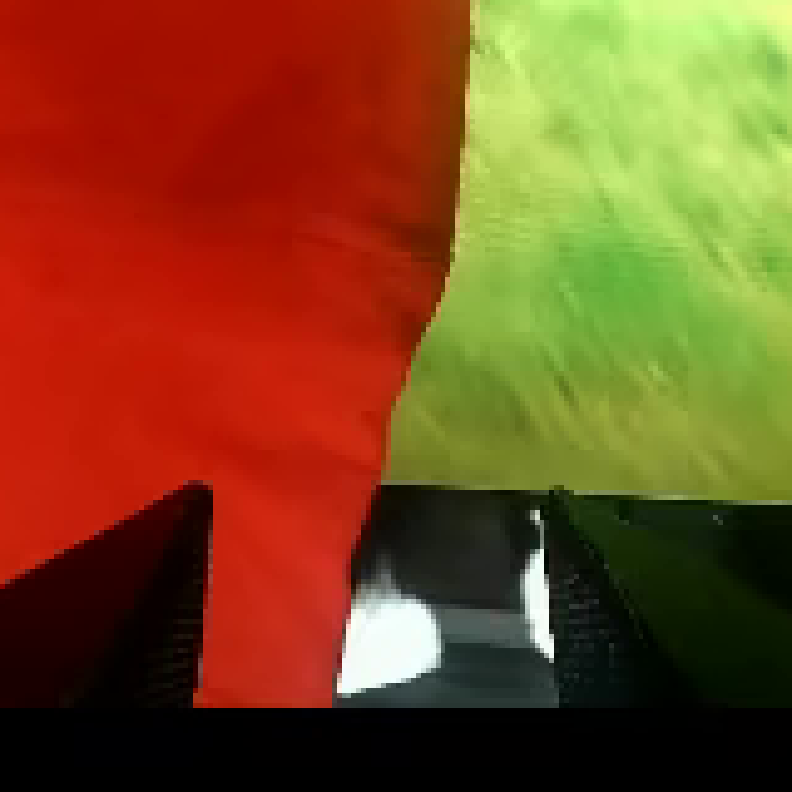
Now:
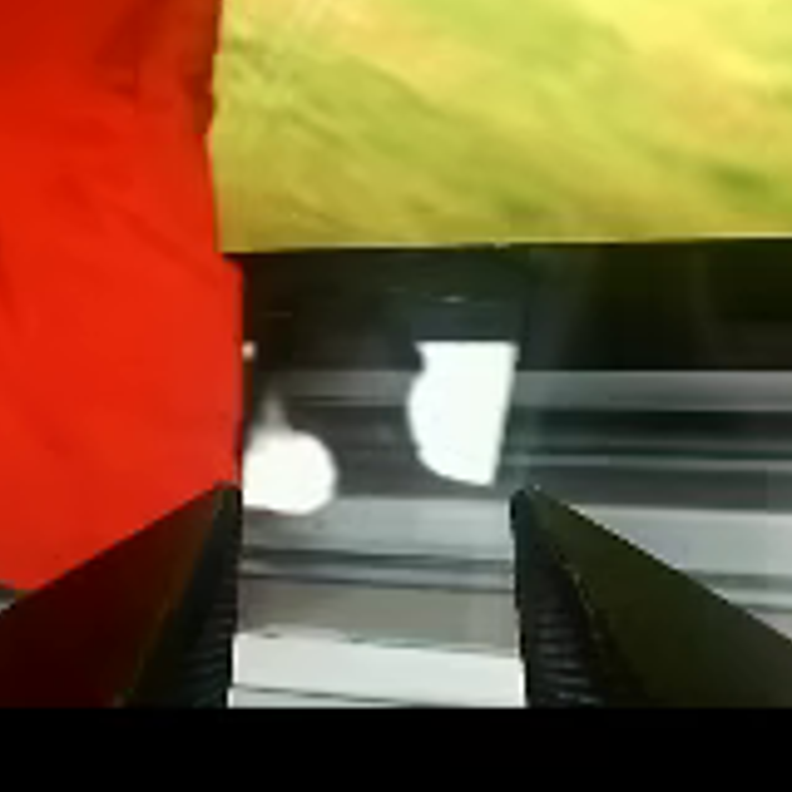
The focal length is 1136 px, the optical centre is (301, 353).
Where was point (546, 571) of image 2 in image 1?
on the gripper
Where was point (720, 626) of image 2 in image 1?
on the gripper
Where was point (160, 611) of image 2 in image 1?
on the gripper
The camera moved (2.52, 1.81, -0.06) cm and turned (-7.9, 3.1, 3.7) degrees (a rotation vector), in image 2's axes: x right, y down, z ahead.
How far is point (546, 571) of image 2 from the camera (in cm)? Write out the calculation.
In image 1: it moves with the camera, so can't triangulate
Estimated depth ≈ 14.6 cm
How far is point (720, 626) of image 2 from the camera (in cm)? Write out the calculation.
In image 1: it moves with the camera, so can't triangulate
Estimated depth ≈ 11.6 cm
